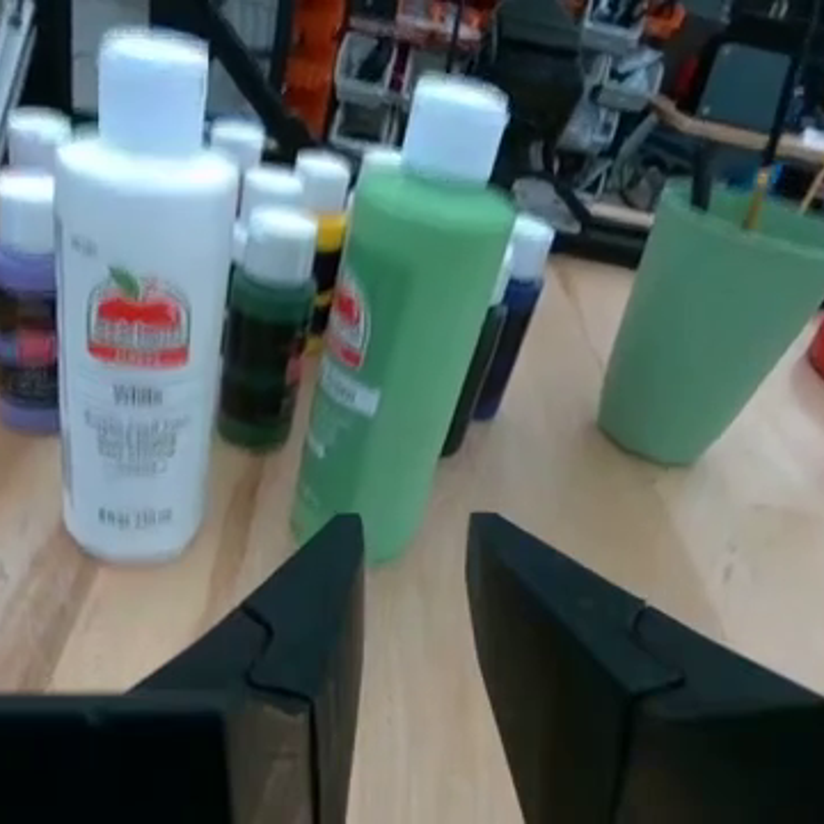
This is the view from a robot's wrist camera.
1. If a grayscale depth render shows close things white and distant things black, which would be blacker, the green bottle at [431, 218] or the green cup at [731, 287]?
the green cup
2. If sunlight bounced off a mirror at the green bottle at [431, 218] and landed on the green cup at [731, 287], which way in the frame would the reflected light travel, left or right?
right
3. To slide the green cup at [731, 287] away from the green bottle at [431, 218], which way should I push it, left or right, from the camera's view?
right
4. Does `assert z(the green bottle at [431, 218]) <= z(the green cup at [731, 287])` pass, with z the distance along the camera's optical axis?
yes
